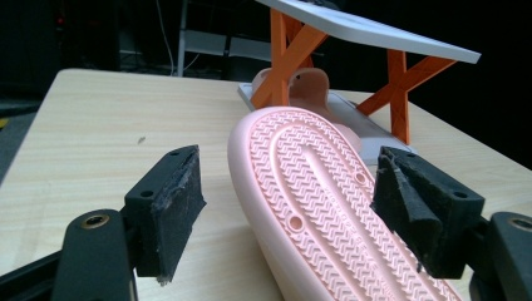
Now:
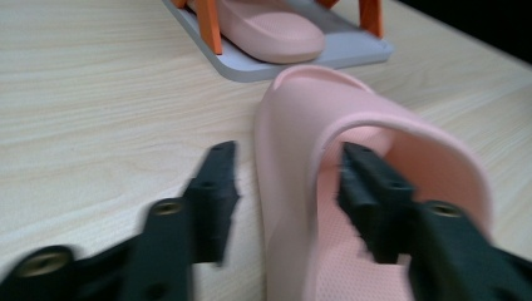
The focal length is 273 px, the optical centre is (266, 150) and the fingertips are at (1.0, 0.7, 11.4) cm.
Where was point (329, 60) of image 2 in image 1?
[364, 159]
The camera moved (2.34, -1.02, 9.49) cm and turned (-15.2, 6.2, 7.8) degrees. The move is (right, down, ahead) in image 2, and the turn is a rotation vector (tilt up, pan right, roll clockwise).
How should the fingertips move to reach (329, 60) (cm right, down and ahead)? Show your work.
In image 1: (364, 159)
Lens distortion: small
Corrected for the turn = (364, 159) rotated by (15.2, -6.2, -7.8) degrees = (330, 75)
Disparity in y = 75 - 60 = 15 px
Pixels from centre = 75 - 150 = -75 px
Depth = (focal length * move down - pixels from centre * move ahead) / disparity = (273 * (-1.02) - (-75) * 9.49) / 15 = (-278.46 - (-711.75)) / 15 = 433.29 / 15 = 28.9 cm
Right of the camera = (x - centre x) * depth / focal length = (329 - 266) * 28.9 / 273 = 6.7 cm
Down from the camera = (y - centre y) * depth / focal length = (60 - 150) * 28.9 / 273 = -9.5 cm
Offset = (right, down, depth) - fingertips = (6.7, -9.5, 28.9) - (1.0, 0.7, 11.4) = (5.7, -10.2, 17.5) cm
Is that point where the fingertips would close? no
